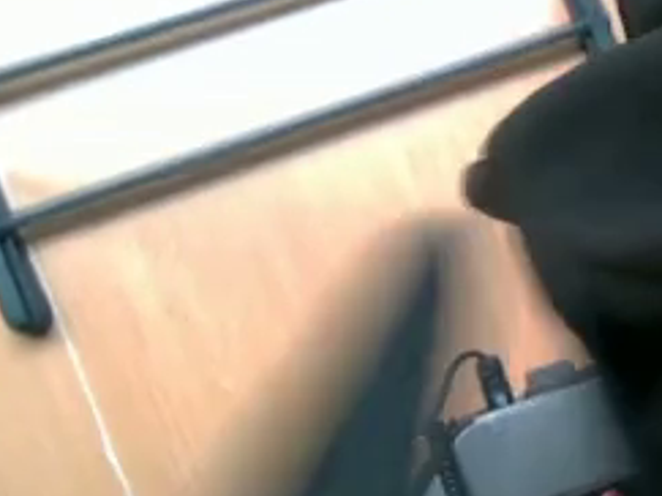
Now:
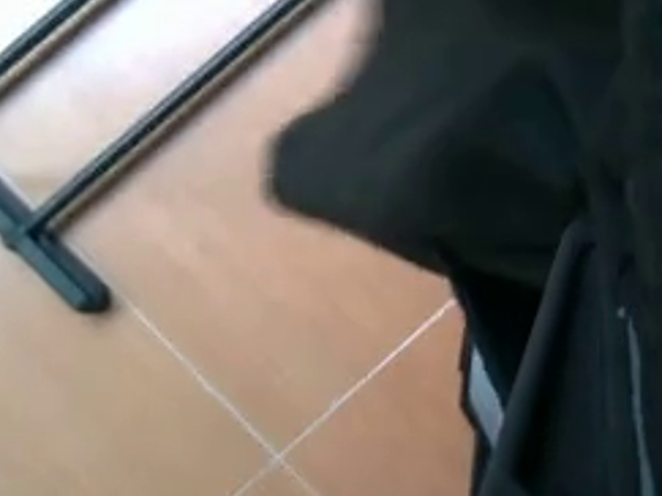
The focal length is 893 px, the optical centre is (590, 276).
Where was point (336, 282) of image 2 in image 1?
[288, 389]
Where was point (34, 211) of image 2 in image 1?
[12, 211]
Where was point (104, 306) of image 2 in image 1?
[40, 331]
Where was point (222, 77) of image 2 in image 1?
[257, 152]
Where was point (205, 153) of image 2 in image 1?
[210, 218]
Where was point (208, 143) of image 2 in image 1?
[217, 208]
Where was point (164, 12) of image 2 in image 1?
[228, 72]
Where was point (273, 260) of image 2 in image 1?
[234, 345]
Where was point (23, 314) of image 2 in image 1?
out of view
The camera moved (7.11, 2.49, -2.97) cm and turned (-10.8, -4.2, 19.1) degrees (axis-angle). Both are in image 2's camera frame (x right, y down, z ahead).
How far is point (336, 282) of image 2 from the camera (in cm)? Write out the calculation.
In image 1: (288, 389)
Lens distortion: small
Without the rotation = (288, 389) rotated by (10.8, 4.2, -19.1) degrees = (386, 301)
Parallax in x = 386 - 336 = 50 px
Pixels from centre = 386 - 590 = -204 px
Depth = (focal length * move right - pixels from centre * move ahead) / parallax = (893 * 7.11 - (-204) * (-2.97)) / 50 = (6349.23 - 605.88) / 50 = 5743.35 / 50 = 114.9 cm
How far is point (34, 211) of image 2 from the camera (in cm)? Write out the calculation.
In image 1: (12, 211)
Lens distortion: too large to triangulate
Estimated depth: about 109.9 cm
